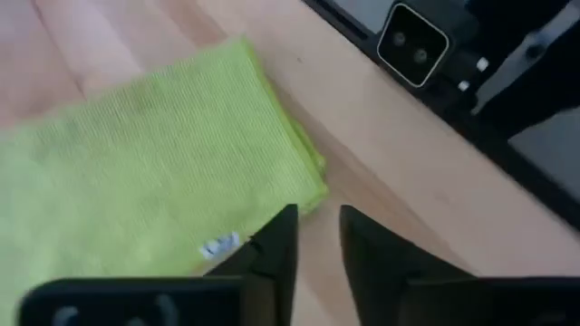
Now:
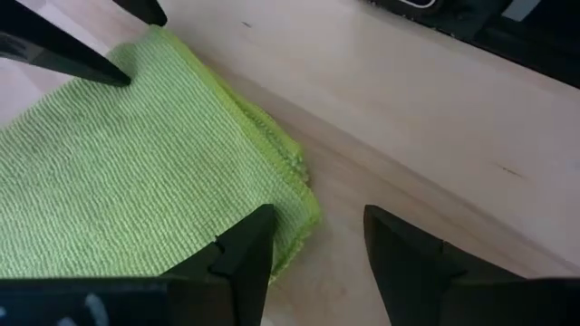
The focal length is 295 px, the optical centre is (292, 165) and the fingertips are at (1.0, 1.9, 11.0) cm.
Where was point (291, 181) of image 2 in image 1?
[316, 179]
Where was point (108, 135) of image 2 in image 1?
[193, 113]
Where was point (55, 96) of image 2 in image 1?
[159, 73]
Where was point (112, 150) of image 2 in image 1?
[195, 125]
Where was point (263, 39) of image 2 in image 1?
[308, 73]
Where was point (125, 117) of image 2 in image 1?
[207, 103]
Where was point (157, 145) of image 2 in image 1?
[227, 131]
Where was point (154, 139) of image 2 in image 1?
[226, 126]
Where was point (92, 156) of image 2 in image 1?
[179, 124]
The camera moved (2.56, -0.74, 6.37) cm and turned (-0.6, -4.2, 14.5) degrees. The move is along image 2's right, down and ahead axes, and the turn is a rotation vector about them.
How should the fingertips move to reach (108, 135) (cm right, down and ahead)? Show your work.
Match in image 1: (193, 113)
Lens distortion: small
Corrected for the turn = (193, 113) rotated by (0.6, 4.2, -14.5) degrees = (206, 134)
Parallax in x = 206 - 108 = 98 px
Pixels from centre = 206 - 292 = -86 px
Depth = (focal length * move right - pixels from centre * move ahead) / parallax = (295 * 2.56 - (-86) * 6.37) / 98 = (755.2 - (-547.82)) / 98 = 1303.02 / 98 = 13.3 cm
Right of the camera = (x - centre x) * depth / focal length = (108 - 292) * 13.3 / 295 = -8.3 cm
Down from the camera = (y - centre y) * depth / focal length = (135 - 165) * 13.3 / 295 = -1.4 cm
Offset = (right, down, depth) - fingertips = (-8.3, -1.4, 13.3) - (1.0, 1.9, 11.0) = (-9.3, -3.3, 2.3) cm
Would the fingertips close on that exact spot? no
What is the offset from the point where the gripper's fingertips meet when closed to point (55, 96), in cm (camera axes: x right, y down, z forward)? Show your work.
Match in image 1: (159, 73)
Lens distortion: small
Corrected for the turn = (159, 73) rotated by (0.6, 4.2, -14.5) degrees = (165, 105)
Parallax in x = 165 - 55 = 110 px
Pixels from centre = 165 - 292 = -127 px
Depth = (focal length * move right - pixels from centre * move ahead) / parallax = (295 * 2.56 - (-127) * 6.37) / 110 = (755.2 - (-808.99)) / 110 = 1564.19 / 110 = 14.2 cm
Right of the camera ~ -11.6 cm
Down from the camera ~ -3.4 cm
Offset = (right, down, depth) - fingertips = (-11.6, -3.4, 14.2) - (1.0, 1.9, 11.0) = (-12.6, -5.3, 3.2) cm
Would the fingertips close on that exact spot? no
